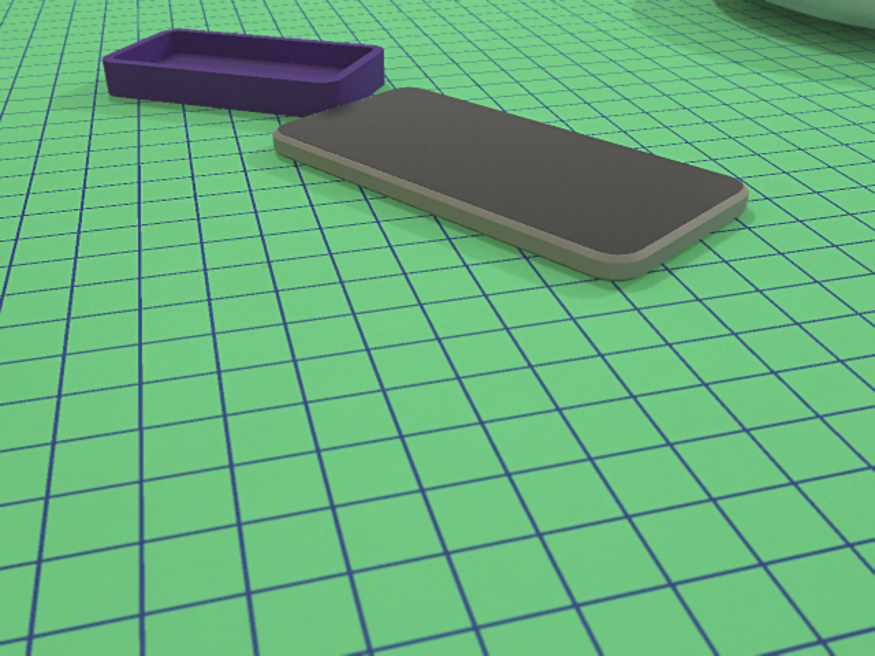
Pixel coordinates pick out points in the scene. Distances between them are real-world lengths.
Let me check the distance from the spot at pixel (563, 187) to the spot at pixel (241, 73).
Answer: 156 millimeters.
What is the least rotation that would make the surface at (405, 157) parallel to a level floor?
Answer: 0 degrees.
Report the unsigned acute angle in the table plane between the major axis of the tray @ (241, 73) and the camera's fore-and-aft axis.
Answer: 71 degrees.
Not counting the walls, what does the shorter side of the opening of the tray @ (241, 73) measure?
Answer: 49 millimeters.
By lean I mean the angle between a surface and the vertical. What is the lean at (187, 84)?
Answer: 0 degrees.
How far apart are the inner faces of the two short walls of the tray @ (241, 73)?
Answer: 101 millimeters.
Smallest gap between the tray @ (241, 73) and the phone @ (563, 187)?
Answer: 7 millimeters.
